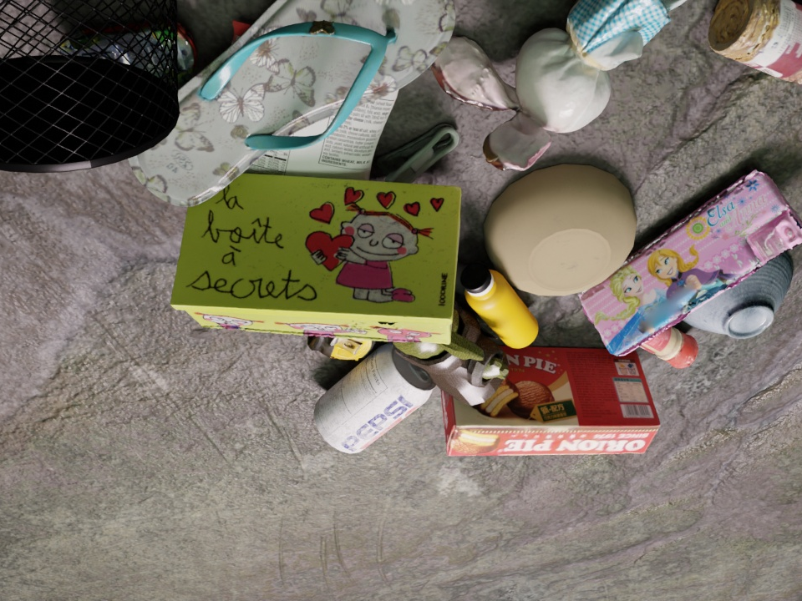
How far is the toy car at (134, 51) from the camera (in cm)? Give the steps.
Endpoints: (65, 38), (191, 72)
Actual span ≈ 9.5 cm
Apparent span = sqrt((191 - 65)^2 + (72 - 38)^2) = 131 px
Focal length ≈ 770 px
Depth = focal length * actual span / apparent span = 770 * 9.5 / 131 = 55.8 cm
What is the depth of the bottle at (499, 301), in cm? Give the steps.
Endpoints: (465, 267), (533, 341)
Actual span ≈ 10.2 cm
Apparent span = sqrt((533 - 465)^2 + (341 - 267)^2) = 100 px
Depth = focal length * actual span / apparent span = 770 * 10.2 / 100 = 78.5 cm
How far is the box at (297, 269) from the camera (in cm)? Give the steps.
Endpoints: (180, 247), (457, 266)
Actual span ≈ 23.1 cm
Apparent span = sqrt((457 - 180)^2 + (266 - 247)^2) = 278 px
Depth = focal length * actual span / apparent span = 770 * 23.1 / 278 = 64.0 cm
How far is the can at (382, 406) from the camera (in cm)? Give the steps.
Endpoints: (327, 443), (417, 366)
Actual span ≈ 13.1 cm
Apparent span = sqrt((417 - 327)^2 + (443 - 366)^2) = 118 px
Depth = focal length * actual span / apparent span = 770 * 13.1 / 118 = 85.5 cm
